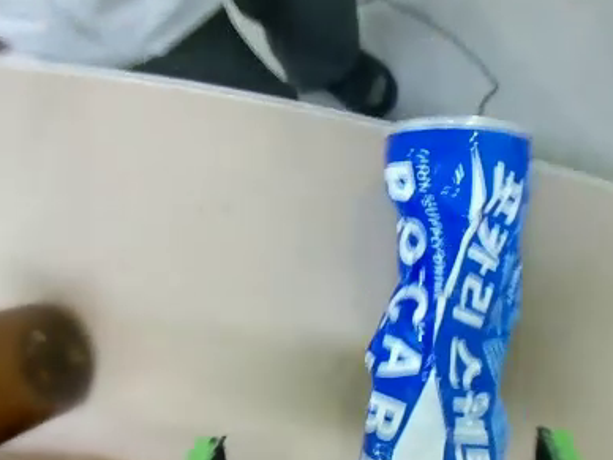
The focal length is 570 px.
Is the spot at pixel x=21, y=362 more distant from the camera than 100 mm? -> Yes.
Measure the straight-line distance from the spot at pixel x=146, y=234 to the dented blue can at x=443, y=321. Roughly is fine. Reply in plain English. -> It comes to 143 mm.
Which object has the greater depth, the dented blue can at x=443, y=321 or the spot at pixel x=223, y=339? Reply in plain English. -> It's the spot at pixel x=223, y=339.
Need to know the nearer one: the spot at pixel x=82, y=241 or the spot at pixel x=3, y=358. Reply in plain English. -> It looks like the spot at pixel x=3, y=358 is nearer.
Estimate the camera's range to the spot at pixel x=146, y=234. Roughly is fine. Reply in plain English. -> It's about 254 mm away.
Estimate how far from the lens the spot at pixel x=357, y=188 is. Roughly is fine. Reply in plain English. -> Maybe 232 mm.
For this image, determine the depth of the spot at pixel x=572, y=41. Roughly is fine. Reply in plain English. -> About 1032 mm.
